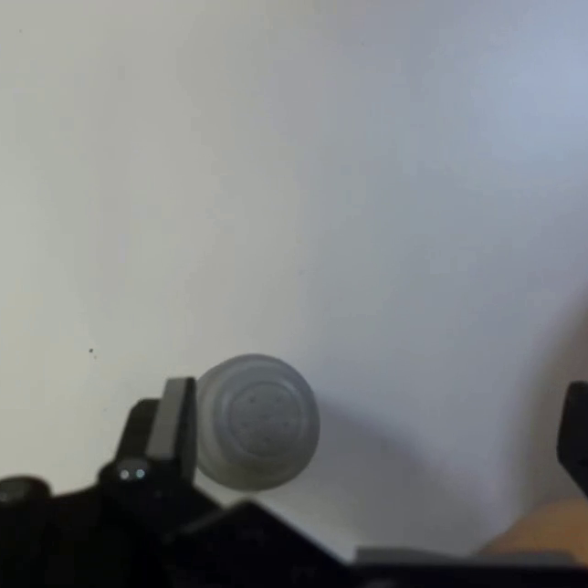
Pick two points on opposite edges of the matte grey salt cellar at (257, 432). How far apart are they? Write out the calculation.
Physical span ≈ 4.0 cm
Edges: (256, 354), (258, 491)
Span in the image = √((258 - 256)² + (491 - 354)²) = 137 px
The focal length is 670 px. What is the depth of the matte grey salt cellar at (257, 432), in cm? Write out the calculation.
Distance from the camera = focal length × physical span / span in the image = 670 × 4.0 / 137 = 19.6 cm
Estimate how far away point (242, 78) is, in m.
0.273
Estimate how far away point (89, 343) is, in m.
0.253
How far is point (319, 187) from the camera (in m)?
0.267
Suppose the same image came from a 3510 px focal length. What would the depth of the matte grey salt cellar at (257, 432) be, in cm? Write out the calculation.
Distance from the camera = focal length × physical span / span in the image = 3510 × 4.0 / 137 = 102.5 cm
